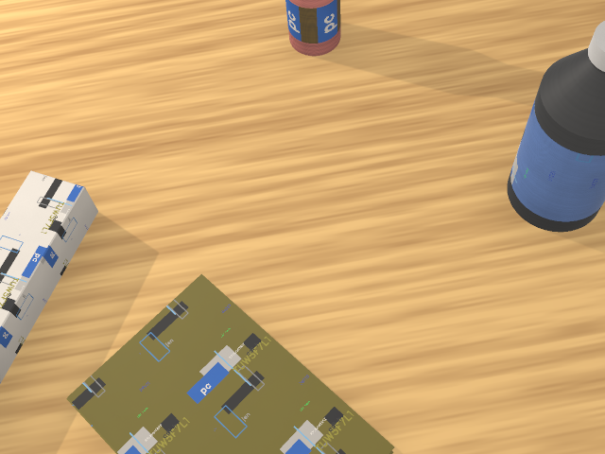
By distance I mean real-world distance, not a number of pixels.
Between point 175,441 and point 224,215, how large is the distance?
170 millimetres

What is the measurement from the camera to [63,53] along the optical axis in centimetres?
64.4

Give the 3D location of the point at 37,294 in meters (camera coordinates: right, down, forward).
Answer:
(-0.180, 0.046, 0.515)

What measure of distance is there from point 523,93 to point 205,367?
327mm

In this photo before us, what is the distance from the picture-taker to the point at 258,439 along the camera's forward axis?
461mm

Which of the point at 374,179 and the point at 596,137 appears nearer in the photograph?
the point at 596,137

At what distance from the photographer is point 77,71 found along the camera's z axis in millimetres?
633

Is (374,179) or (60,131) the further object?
(60,131)

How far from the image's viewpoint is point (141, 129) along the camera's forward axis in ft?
1.970

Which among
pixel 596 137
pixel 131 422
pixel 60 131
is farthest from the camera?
pixel 60 131

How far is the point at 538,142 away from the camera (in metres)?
0.476

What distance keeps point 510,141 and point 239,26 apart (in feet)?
0.816

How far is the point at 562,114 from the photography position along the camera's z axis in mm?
444

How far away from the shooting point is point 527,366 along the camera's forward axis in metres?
0.490

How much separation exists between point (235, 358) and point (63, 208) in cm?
16.2

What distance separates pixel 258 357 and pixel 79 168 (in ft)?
0.709

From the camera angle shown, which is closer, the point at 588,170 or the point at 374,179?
the point at 588,170

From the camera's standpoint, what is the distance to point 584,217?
0.521 meters

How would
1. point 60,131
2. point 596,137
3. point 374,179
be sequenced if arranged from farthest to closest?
point 60,131 > point 374,179 > point 596,137

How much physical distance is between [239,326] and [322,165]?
14.7cm

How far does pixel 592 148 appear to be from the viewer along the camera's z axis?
0.448 meters

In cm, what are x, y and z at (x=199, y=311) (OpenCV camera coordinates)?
(-6.8, 5.6, 50.5)

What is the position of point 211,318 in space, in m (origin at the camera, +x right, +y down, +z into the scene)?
(-0.060, 0.060, 0.502)
